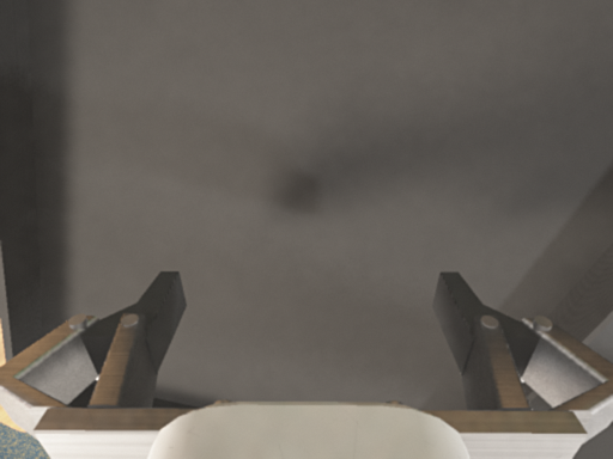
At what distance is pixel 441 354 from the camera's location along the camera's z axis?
20.4cm

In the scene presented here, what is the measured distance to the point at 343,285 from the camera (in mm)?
182

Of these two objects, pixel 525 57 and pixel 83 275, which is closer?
pixel 525 57

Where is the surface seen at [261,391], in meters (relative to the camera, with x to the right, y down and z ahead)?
(-0.028, 0.100, 0.223)

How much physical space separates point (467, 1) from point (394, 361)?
0.175m

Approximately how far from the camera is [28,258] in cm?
16.9

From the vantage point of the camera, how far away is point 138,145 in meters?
0.149

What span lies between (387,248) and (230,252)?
0.074 meters

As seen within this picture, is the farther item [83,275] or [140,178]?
[83,275]

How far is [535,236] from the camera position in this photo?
16.5cm

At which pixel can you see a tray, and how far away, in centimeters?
(305, 182), 15.5 centimeters

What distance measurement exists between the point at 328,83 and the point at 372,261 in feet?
0.273

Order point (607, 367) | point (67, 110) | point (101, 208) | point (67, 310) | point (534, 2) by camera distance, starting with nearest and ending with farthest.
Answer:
point (607, 367) → point (534, 2) → point (67, 110) → point (101, 208) → point (67, 310)

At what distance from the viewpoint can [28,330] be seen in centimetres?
18.7

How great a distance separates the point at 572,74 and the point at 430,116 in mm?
51

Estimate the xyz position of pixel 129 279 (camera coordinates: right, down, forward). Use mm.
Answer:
(-89, 25, 183)

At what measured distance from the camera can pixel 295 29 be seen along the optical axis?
5.00 inches

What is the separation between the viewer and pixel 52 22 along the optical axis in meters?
0.128
